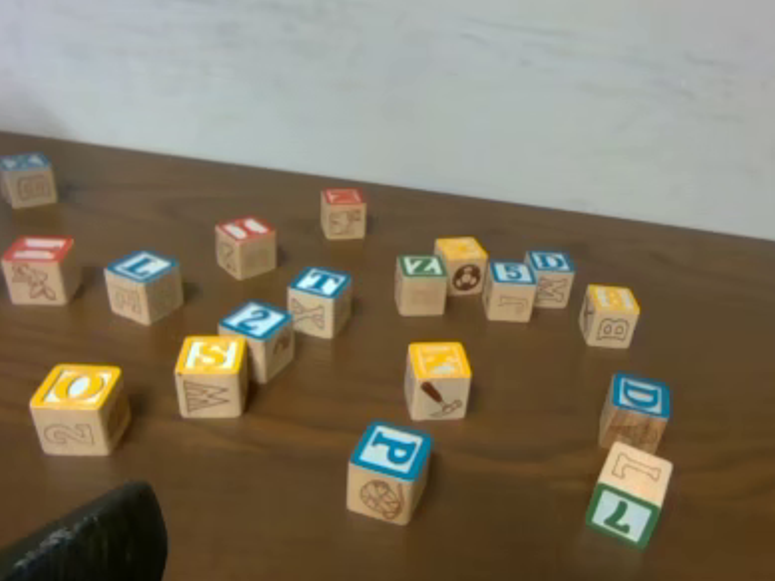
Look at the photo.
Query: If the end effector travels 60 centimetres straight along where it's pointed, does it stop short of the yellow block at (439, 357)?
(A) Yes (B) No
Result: (B)
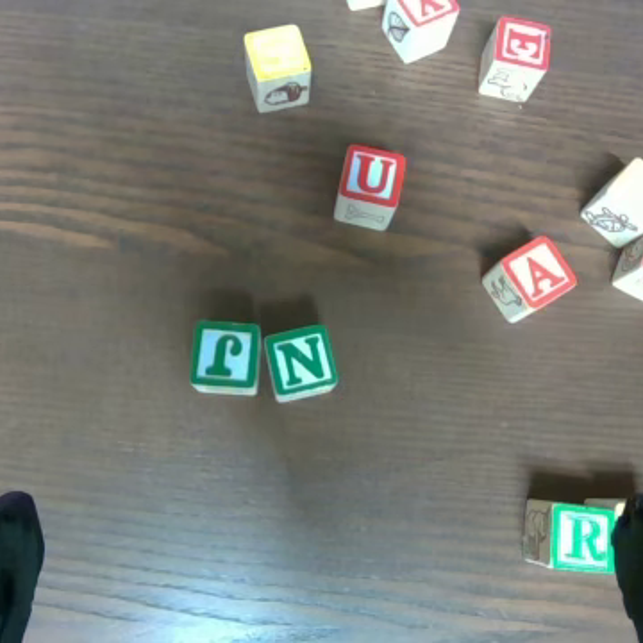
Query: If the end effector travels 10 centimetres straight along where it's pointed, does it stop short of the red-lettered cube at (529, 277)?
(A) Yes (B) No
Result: (A)
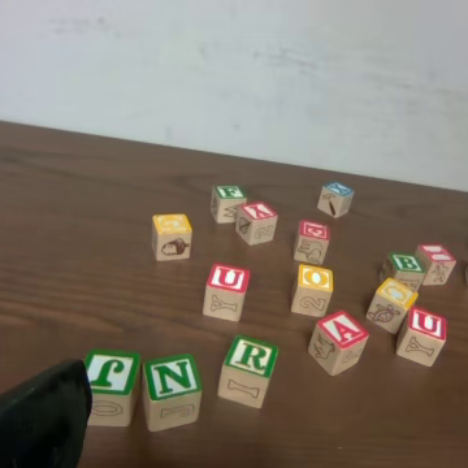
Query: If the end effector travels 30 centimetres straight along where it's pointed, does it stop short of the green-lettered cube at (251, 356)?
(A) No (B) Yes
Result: (A)
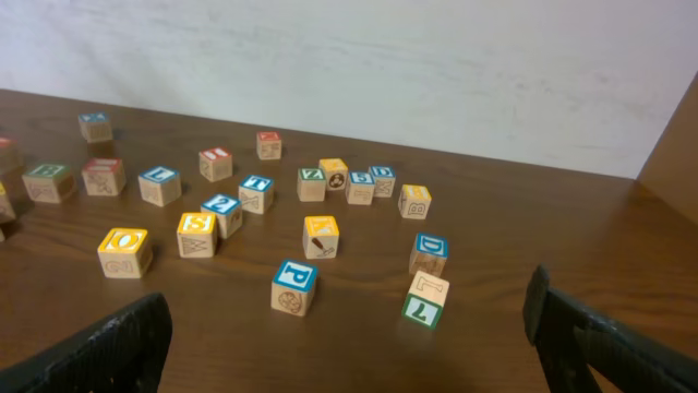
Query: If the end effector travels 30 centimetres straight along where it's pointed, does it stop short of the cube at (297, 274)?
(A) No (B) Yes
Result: (A)
